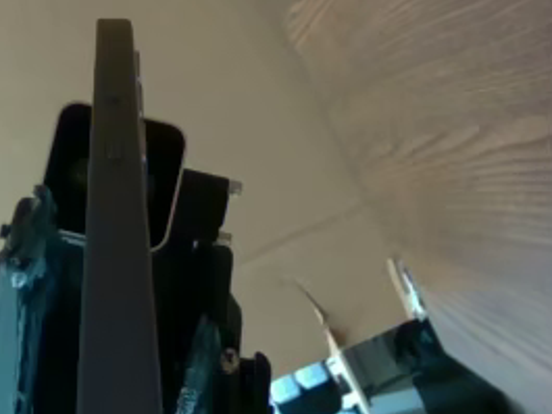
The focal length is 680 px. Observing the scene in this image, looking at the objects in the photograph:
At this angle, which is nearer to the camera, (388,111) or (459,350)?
(388,111)

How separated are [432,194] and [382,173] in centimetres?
10.8

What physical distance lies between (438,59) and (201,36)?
41.1 centimetres

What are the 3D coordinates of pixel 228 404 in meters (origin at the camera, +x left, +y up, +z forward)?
(0.014, -0.057, 0.193)

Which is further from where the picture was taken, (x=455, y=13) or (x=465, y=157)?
(x=465, y=157)

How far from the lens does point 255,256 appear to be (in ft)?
2.632

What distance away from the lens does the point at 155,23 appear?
785mm

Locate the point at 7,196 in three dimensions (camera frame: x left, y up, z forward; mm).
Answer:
(316, 14, 759)

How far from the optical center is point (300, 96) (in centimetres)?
78.9

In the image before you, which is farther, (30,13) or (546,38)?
(30,13)

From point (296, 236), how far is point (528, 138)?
17.34 inches

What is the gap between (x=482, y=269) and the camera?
0.545m

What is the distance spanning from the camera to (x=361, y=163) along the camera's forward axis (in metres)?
0.723

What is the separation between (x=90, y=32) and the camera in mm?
773

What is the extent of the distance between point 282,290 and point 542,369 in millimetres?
337

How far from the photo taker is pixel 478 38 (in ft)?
1.268

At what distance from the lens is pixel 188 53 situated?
2.597ft

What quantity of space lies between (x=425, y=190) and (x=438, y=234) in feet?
0.141

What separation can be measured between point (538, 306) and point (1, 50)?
0.615 m

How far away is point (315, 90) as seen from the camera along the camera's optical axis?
0.758 metres

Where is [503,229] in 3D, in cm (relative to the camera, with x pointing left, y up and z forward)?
(-14.3, -1.6, 47.3)

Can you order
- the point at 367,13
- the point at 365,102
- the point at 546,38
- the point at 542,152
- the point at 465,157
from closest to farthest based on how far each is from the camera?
the point at 546,38, the point at 542,152, the point at 465,157, the point at 367,13, the point at 365,102

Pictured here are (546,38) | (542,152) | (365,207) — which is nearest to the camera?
(546,38)
